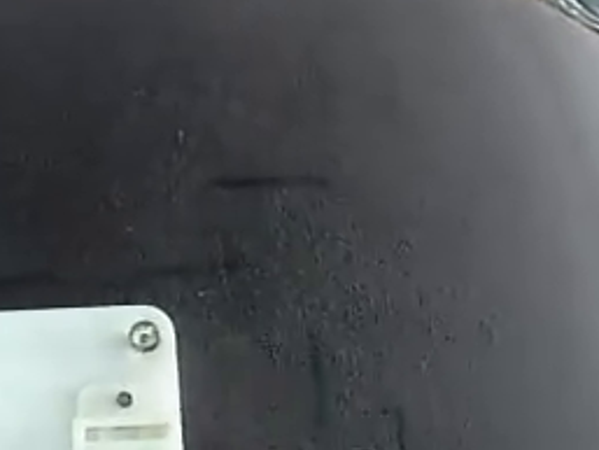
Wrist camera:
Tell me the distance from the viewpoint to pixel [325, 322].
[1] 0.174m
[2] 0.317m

1

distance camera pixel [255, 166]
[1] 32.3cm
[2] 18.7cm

2

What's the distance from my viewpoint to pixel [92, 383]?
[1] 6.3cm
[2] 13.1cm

2

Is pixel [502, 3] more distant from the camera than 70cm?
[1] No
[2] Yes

1

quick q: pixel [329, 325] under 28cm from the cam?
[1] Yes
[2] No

1

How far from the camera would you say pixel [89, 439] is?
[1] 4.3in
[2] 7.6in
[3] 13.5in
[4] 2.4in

1

